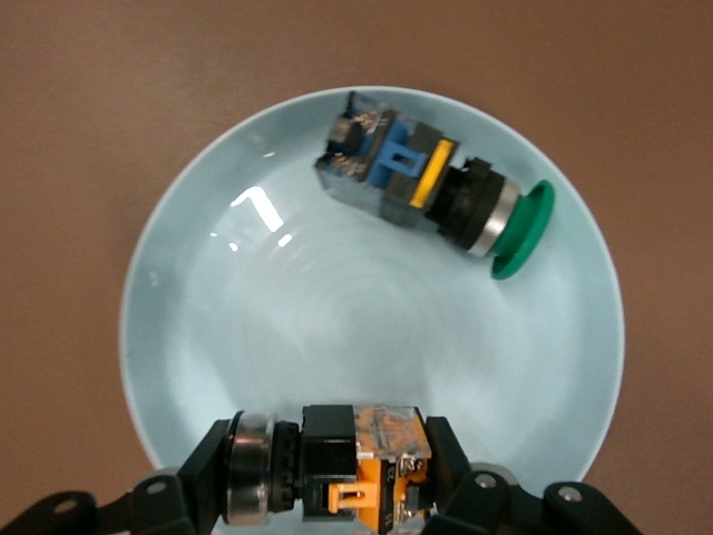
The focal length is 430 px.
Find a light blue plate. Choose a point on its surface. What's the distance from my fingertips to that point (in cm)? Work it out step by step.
Where the fingertips would meet: pixel (332, 435), depth ≈ 16.4 cm
Light blue plate: pixel (275, 300), depth ≈ 17.8 cm
Ahead = object depth − fingertip depth = 17.8 − 16.4 = 1.4 cm
Right of the fingertips ≈ -2.4 cm
Down from the fingertips ≈ -5.1 cm
Total distance = √(ahead² + right² + down²) = √(1.4² + (-2.4)² + (-5.1)²) = 5.8 cm
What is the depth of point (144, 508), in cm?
10.1
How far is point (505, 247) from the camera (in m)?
0.151
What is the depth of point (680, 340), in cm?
17.3
